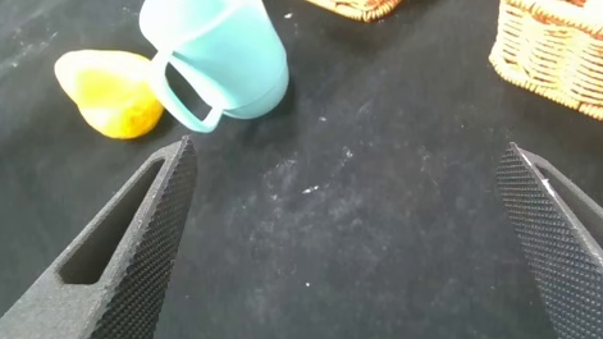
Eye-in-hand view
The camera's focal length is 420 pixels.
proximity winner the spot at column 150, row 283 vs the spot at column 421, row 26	the spot at column 150, row 283
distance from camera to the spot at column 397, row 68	0.31 m
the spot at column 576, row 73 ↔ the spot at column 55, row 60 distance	0.51 m
